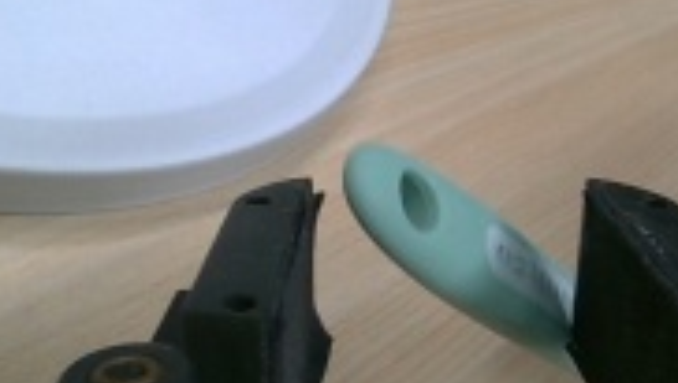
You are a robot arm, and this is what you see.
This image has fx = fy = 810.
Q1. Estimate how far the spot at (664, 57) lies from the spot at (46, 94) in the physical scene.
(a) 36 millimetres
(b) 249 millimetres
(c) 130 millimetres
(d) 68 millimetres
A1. (b)

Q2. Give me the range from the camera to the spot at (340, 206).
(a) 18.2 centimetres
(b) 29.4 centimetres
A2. (a)

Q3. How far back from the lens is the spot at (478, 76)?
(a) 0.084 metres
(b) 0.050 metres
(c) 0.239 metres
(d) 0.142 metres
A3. (c)

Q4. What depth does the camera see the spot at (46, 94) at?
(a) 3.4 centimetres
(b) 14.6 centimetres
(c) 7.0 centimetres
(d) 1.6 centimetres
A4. (b)

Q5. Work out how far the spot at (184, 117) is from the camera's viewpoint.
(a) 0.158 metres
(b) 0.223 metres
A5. (a)

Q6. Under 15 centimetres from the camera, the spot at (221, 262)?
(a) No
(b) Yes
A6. (b)

